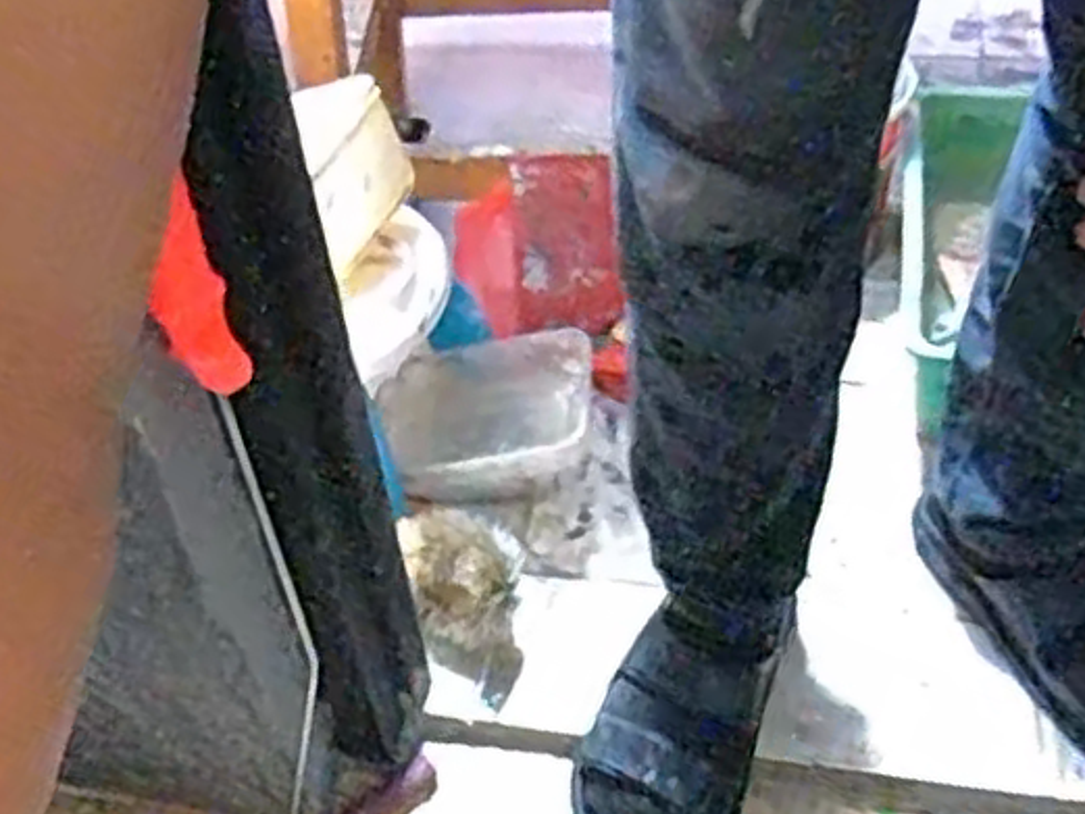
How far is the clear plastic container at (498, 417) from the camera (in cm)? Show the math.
Edges: (376, 408), (593, 408)
Physical size ~ 18.6 cm
Size in the image = 593 - 376 = 217 px
Focal length ~ 1270 px
Distance = focal length * physical size / size in the image = 1270 * 18.6 / 217 = 108.9 cm
